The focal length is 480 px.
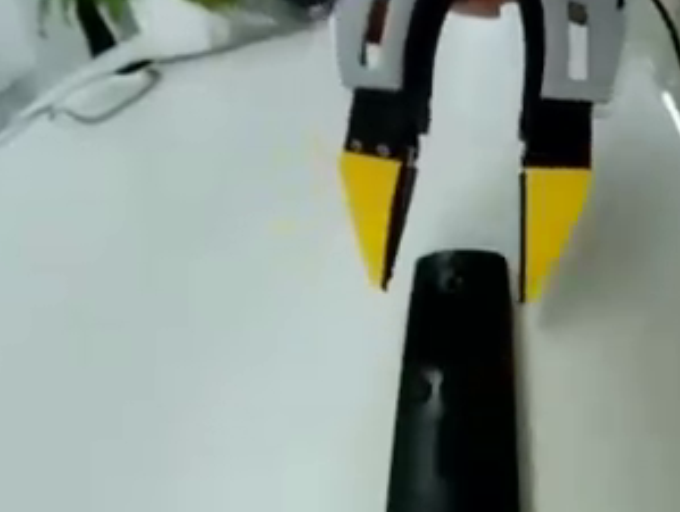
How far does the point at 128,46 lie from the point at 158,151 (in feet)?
2.626

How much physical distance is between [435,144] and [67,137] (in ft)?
1.624

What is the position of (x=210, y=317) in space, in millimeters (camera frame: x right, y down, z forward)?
(-60, 26, 216)

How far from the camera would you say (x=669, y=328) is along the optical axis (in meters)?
0.151

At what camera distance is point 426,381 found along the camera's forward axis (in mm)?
142

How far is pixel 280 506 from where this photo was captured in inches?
5.57

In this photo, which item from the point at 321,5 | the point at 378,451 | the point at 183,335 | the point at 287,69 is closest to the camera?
the point at 378,451

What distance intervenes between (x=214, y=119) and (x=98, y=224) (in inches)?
5.71

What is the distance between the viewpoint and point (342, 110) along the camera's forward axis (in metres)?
0.362

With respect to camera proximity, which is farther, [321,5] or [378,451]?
[321,5]

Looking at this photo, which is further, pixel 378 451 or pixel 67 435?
pixel 67 435

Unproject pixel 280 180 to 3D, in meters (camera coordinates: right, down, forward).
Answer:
(-0.037, -0.046, 0.295)

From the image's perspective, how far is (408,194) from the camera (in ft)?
0.537

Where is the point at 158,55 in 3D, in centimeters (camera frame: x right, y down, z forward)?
(-30.3, -32.1, 68.9)

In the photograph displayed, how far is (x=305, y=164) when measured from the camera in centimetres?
30.3

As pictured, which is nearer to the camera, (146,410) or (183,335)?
(146,410)

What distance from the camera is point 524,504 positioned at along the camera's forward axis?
12.2 cm

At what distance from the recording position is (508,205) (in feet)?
0.753

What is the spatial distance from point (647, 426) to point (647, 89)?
11.88 inches

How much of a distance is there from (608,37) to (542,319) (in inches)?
4.20

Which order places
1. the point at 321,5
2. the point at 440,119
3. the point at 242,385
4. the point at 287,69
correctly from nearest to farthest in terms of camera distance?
the point at 242,385
the point at 440,119
the point at 287,69
the point at 321,5

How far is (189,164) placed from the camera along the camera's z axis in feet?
1.152

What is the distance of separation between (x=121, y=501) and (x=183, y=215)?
18.0cm
